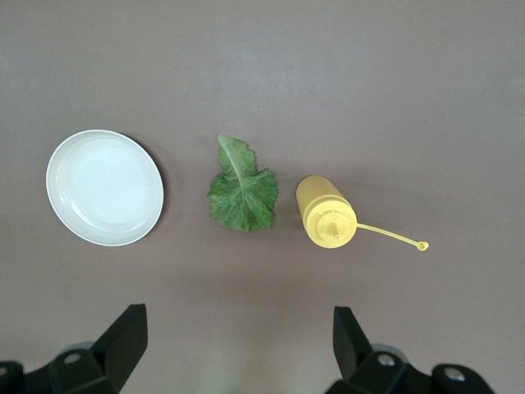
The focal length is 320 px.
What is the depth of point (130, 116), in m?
0.52
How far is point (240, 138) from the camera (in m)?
0.52
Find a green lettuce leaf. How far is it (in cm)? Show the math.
Position in the image: (242, 187)
Edges: (236, 230), (250, 149)
Apparent size = sqrt((250 - 236)**2 + (230 - 149)**2) = 82 px
Real size ~ 14.3 cm
Distance = focal length * real size / apparent size = 320 * 14.3 / 82 = 55.8 cm
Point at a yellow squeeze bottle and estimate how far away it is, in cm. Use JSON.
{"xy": [326, 212], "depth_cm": 37.5}
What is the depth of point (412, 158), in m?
0.52
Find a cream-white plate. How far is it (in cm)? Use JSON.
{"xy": [103, 187], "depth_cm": 54.7}
